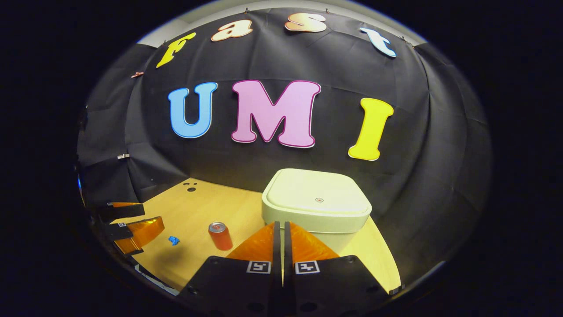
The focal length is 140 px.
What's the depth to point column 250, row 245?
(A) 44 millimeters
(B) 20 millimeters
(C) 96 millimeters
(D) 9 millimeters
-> C
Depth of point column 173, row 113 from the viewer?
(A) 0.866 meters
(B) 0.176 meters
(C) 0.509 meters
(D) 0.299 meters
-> C
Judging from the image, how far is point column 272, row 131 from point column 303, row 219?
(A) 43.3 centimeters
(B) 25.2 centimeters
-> A
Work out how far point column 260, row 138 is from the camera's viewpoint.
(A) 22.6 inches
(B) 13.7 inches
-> A
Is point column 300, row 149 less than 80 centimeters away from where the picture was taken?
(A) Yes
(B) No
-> A
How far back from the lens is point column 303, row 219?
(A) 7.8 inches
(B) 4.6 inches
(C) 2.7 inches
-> A
